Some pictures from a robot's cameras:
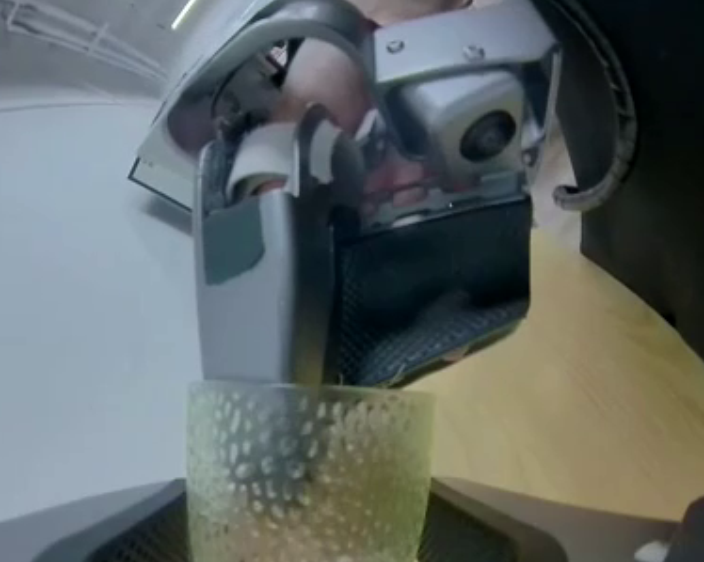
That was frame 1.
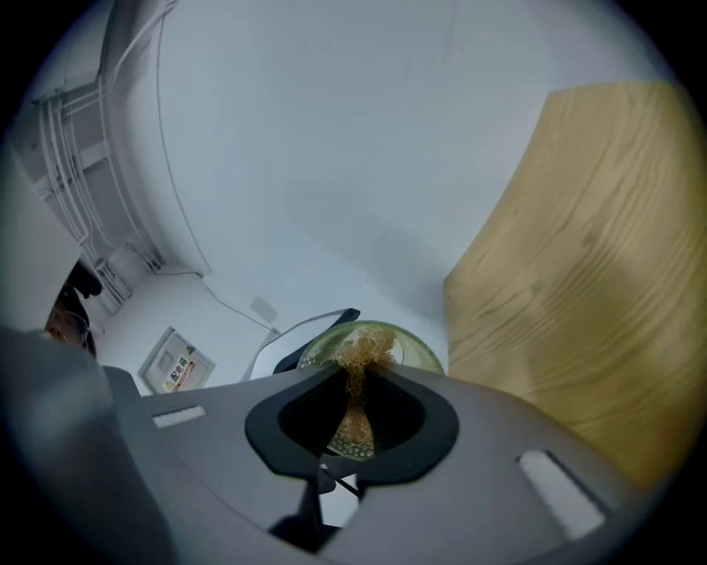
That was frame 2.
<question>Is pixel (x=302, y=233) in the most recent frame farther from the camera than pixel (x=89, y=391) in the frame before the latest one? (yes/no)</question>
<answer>Yes</answer>
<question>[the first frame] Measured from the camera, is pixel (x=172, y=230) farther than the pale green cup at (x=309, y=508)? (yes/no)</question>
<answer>Yes</answer>
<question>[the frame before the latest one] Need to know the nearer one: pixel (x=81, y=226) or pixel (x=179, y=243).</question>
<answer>Pixel (x=81, y=226)</answer>
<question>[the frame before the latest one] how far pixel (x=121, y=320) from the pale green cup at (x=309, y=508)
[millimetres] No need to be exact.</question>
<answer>704 mm</answer>
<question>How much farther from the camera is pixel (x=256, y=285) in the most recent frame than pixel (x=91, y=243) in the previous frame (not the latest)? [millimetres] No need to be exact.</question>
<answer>312 mm</answer>
